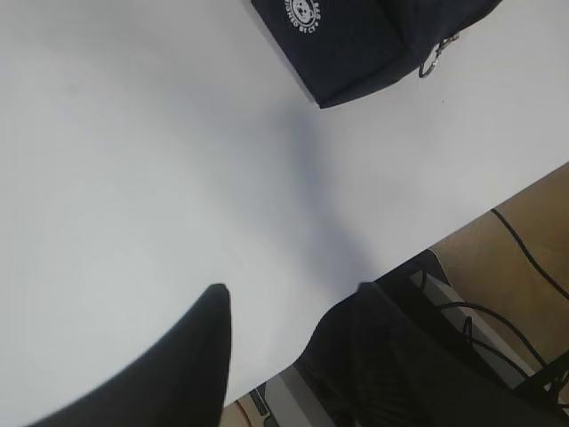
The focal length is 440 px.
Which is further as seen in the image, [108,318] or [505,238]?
[505,238]

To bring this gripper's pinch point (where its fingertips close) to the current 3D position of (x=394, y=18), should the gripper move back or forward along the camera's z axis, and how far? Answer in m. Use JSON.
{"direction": "forward", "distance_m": 0.170}

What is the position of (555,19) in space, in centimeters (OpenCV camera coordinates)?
(27.7, -18.4, 45.1)

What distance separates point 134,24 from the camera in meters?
0.38

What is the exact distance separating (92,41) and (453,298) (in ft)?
2.76

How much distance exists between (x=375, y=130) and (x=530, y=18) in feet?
0.65

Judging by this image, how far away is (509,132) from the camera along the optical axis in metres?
0.45

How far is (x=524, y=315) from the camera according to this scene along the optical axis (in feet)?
4.44

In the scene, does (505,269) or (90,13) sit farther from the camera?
(505,269)

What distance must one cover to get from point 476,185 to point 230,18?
29.0cm

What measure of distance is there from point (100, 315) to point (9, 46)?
23.8cm

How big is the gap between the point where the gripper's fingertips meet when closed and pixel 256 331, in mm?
307

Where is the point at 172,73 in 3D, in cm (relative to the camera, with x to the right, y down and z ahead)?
(-9.9, -11.1, 38.7)

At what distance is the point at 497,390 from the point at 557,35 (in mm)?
495

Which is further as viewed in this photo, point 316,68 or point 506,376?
point 506,376

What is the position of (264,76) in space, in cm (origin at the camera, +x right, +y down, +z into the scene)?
(-1.8, -11.2, 40.2)

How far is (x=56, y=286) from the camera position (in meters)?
0.38

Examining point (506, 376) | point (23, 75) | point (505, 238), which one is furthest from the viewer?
point (505, 238)

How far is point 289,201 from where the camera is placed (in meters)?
0.41

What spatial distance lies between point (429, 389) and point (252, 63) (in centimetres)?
36.6

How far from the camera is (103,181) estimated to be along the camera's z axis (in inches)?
15.02

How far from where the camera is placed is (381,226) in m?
0.43

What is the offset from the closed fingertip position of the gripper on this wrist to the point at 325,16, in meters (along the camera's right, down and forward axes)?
(0.028, -0.171, 0.208)

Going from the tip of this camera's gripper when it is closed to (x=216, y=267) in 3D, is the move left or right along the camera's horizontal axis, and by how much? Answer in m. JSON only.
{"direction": "left", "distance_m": 0.065}

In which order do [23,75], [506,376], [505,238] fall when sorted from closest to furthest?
[23,75] → [506,376] → [505,238]

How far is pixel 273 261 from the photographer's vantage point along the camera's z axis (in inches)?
16.23

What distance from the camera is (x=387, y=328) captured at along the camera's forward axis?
0.304 ft
